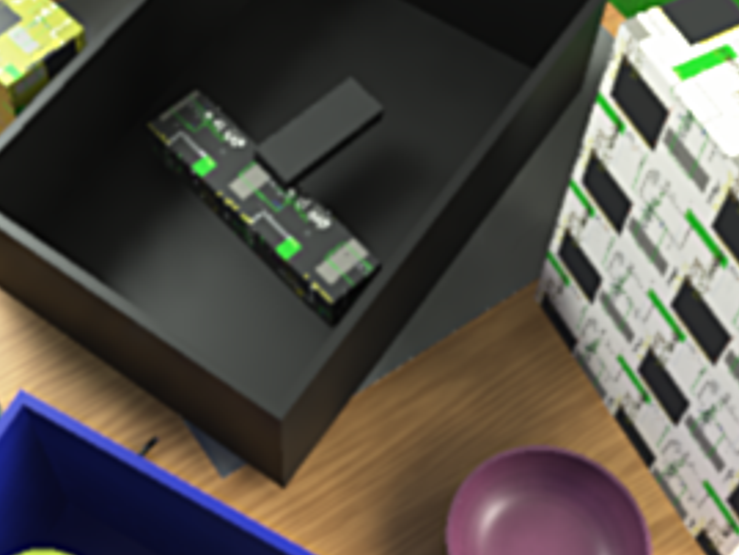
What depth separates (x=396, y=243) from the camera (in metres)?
0.967

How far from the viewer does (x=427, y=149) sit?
1003mm

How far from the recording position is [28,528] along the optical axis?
0.822m

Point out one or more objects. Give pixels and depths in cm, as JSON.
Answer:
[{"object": "box", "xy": [265, 210], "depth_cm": 93.1}]

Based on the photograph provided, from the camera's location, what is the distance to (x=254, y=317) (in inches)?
36.83

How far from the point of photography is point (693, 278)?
735 mm

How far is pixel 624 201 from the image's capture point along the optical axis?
76.7 cm

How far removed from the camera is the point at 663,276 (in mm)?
765

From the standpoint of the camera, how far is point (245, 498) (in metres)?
0.881
